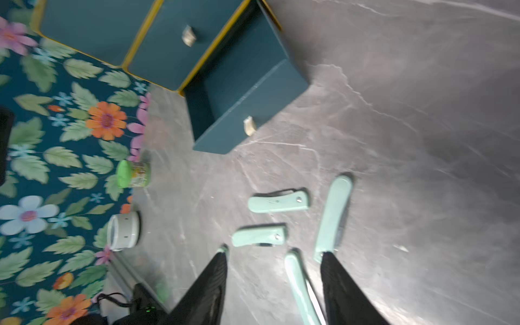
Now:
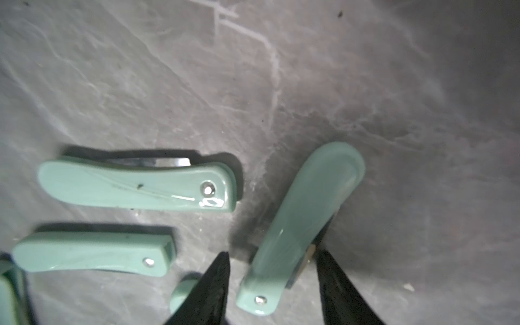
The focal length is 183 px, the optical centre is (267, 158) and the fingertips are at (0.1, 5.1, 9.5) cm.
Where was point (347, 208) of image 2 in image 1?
[355, 204]
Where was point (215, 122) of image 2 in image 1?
[300, 177]
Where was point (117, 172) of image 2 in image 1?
[270, 197]
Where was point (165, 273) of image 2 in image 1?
[283, 243]
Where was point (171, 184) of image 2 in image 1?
[287, 199]
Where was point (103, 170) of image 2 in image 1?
[266, 197]
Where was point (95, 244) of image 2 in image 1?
[259, 230]
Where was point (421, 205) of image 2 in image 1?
[387, 198]
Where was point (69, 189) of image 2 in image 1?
[256, 206]
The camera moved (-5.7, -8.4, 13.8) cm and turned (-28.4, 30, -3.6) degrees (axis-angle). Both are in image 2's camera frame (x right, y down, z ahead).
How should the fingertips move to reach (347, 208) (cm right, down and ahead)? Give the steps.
Same point in image 1: (355, 204)
Lens distortion: small
Corrected for the turn = (355, 204) rotated by (28.4, -30, 3.6) degrees = (252, 111)
Disparity in y = 111 - 208 = -97 px
Pixels from centre = 111 - 158 = -47 px
Depth = (focal length * move down - pixels from centre * move ahead) / disparity = (183 * (-8.4) - (-47) * 13.8) / (-97) = (-1537.2 - (-648.6)) / (-97) = -888.6 / (-97) = 9.2 cm
Right of the camera = (x - centre x) * depth / focal length = (347 - 267) * 9.2 / 183 = 4.0 cm
Down from the camera = (y - centre y) * depth / focal length = (208 - 158) * 9.2 / 183 = 2.5 cm
From the fingertips = (right, down, depth) - fingertips = (4.0, 2.5, 9.2) - (0.1, 5.1, 9.5) = (3.9, -2.6, -0.3) cm
Between the fingers? no
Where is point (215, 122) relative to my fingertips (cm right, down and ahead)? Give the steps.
Same point in image 1: (300, 177)
Lens distortion: small, but non-square pixels can throw off triangulation
Depth by eye ~ 8.3 cm
Right of the camera = (x - centre x) * depth / focal length = (215 - 267) * 8.3 / 183 = -2.4 cm
Down from the camera = (y - centre y) * depth / focal length = (122 - 158) * 8.3 / 183 = -1.6 cm
From the fingertips = (right, down, depth) - fingertips = (-2.4, -1.6, 8.3) - (0.1, 5.1, 9.5) = (-2.5, -6.7, -1.2) cm
Between the fingers? no
